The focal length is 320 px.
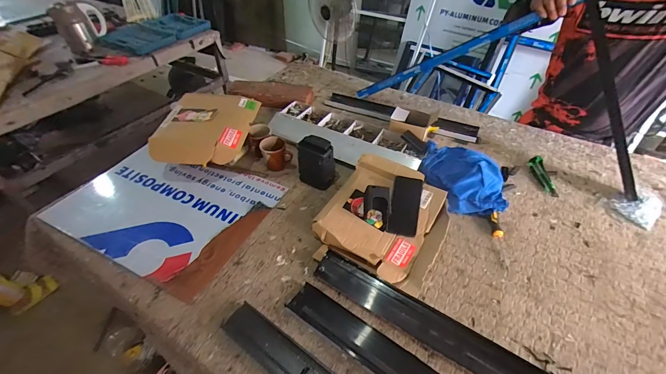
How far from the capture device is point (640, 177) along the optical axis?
3.256 feet

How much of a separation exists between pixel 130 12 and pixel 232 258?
2265 mm

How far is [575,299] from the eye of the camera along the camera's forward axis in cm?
70.8

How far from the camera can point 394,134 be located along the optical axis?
1106 millimetres

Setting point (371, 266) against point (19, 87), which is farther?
point (19, 87)

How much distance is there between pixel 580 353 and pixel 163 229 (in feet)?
3.229

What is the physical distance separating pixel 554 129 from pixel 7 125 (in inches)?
80.01

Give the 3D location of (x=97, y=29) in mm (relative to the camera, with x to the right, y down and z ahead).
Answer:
(-1316, -883, 1792)

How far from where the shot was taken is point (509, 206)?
904 mm

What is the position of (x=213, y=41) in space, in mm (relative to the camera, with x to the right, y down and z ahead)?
(-711, -862, 1898)

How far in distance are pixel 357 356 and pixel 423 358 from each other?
0.415 feet

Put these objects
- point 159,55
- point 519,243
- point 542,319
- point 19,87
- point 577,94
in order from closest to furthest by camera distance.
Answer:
point 542,319
point 519,243
point 577,94
point 19,87
point 159,55

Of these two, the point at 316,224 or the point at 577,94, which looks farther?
the point at 577,94

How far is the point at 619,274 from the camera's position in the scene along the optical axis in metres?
0.753

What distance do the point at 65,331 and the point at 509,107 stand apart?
2929 millimetres

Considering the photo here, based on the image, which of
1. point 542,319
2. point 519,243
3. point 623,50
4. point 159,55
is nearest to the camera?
point 542,319

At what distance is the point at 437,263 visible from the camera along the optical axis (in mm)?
772

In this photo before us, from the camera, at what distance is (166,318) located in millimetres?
678

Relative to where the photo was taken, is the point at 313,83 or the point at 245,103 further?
the point at 313,83

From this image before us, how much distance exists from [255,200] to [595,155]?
1111mm

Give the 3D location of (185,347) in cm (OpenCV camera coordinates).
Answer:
(-29.6, 32.1, 64.1)

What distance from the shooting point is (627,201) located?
89.3cm

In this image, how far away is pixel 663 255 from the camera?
0.789 meters
